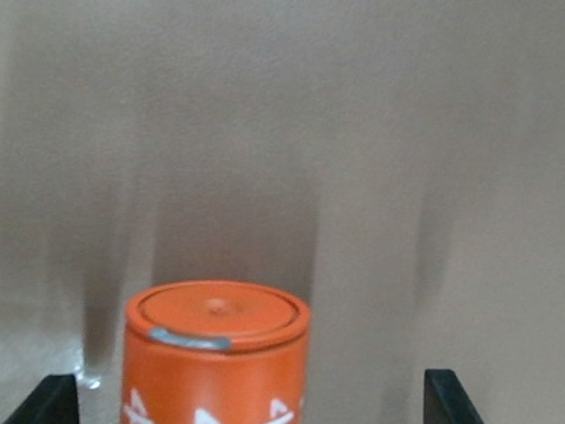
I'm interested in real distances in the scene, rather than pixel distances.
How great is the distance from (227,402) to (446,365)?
0.264ft

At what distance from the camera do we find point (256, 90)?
160mm

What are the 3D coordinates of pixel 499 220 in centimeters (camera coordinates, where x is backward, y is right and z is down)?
(-17.6, 6.5, 0.2)

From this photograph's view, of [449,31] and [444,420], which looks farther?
[449,31]

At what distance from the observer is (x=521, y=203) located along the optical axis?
17.6 centimetres

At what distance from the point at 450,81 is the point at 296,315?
8.0 centimetres

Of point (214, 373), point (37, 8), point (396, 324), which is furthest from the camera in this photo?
point (396, 324)

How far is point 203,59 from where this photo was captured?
156mm

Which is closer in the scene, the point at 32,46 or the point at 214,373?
the point at 214,373

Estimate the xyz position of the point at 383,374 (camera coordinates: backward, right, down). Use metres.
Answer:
(-0.179, 0.030, 0.048)

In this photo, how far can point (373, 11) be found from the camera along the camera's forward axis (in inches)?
6.31

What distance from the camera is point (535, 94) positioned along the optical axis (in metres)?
0.171

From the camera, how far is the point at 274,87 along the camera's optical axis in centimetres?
16.0

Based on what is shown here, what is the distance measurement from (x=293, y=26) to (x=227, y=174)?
0.045m

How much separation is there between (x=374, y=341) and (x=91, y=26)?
119mm

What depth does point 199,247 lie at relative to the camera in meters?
0.165

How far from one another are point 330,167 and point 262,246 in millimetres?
29

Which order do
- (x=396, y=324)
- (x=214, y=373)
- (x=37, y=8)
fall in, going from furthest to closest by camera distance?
1. (x=396, y=324)
2. (x=37, y=8)
3. (x=214, y=373)

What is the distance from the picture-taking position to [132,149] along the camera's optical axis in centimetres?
15.8

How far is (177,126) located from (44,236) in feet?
0.152

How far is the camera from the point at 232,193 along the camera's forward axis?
0.164m

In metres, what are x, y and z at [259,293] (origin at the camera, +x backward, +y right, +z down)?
(-0.157, -0.006, 0.021)
